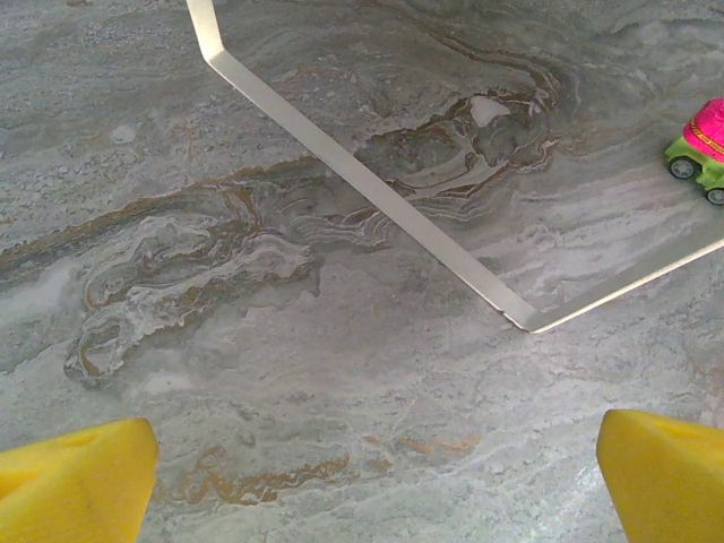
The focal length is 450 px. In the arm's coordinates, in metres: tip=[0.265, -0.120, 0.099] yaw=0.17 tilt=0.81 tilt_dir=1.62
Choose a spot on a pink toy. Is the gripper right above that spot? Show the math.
Pink toy: pixel (705, 129)
Going straight down, the gripper lands at: (346, 438)
Error right in the image ≈ 0.170 m
Error up in the image ≈ 0.140 m
Image right, in the arm's axes = (cos(yaw), sin(yaw)) = (cos(0.17), sin(0.17)) = (0.986, 0.169)
Image up, in the arm's axes = (-sin(yaw), cos(yaw)) = (-0.169, 0.986)
Move = error right × image right + error up × image up = 0.170 × (0.986, 0.169) + 0.140 × (-0.169, 0.986) = (0.144, 0.167) m
New position = tip + move = (0.265, -0.120) + (0.144, 0.167) = (0.409, 0.047) m
Distance to move = √(0.144² + 0.167²) = 0.221 m
Lined up (within 0.02 m)? 0.221 ≥ 0.02, so no
